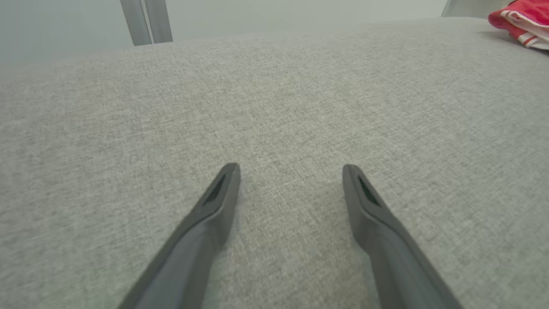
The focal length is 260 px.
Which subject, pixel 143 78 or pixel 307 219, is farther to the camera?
pixel 143 78

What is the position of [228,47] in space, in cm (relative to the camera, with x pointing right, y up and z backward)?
(-3.8, 8.9, -21.4)

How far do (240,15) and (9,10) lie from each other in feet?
1.303

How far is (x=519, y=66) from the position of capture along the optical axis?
225 mm

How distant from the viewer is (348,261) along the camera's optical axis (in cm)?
8.5

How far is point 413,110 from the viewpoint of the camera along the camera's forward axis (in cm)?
15.3

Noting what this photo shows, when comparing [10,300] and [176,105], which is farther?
[176,105]

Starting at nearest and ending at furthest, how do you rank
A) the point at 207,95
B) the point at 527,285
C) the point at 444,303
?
the point at 444,303 → the point at 527,285 → the point at 207,95

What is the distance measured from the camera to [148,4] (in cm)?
48.0

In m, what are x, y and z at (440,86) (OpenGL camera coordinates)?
(0.121, 0.050, -0.180)

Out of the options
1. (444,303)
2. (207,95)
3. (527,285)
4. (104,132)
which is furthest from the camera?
(207,95)

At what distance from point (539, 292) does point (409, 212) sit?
50 millimetres

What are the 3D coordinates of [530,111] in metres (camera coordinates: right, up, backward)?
(0.178, 0.030, -0.165)

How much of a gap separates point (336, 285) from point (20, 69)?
0.790 feet

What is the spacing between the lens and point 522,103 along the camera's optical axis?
0.172 m

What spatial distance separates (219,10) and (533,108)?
555 mm

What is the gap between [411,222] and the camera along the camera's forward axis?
9.7 centimetres

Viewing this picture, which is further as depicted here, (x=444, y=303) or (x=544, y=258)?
(x=544, y=258)

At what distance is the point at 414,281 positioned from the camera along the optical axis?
6.0 centimetres

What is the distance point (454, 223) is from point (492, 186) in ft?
0.119

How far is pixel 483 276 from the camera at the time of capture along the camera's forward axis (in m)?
0.083

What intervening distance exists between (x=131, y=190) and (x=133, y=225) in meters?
0.017

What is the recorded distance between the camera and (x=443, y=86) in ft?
0.591
